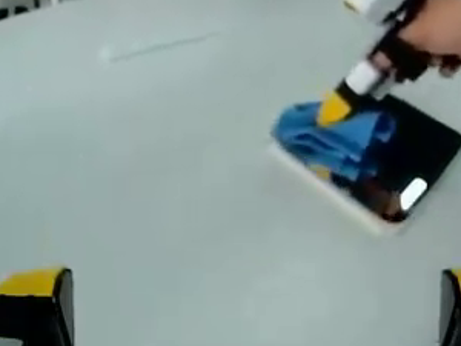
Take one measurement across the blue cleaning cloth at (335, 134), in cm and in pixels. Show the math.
Actual size ≈ 9.9 cm
Edge pixels: (282, 114), (368, 147)
Size in the image = √((368 − 282)² + (147 − 114)²) = 92 px
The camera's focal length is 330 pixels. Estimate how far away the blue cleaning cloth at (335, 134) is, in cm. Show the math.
Depth = focal length × actual size ÷ size in the image = 330 × 9.9 ÷ 92 = 35.5 cm
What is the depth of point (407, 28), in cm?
26.0
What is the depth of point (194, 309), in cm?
20.1
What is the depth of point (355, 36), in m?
0.715
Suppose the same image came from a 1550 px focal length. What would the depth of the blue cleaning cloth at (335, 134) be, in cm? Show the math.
Depth = focal length × actual size ÷ size in the image = 1550 × 9.9 ÷ 92 = 166.8 cm
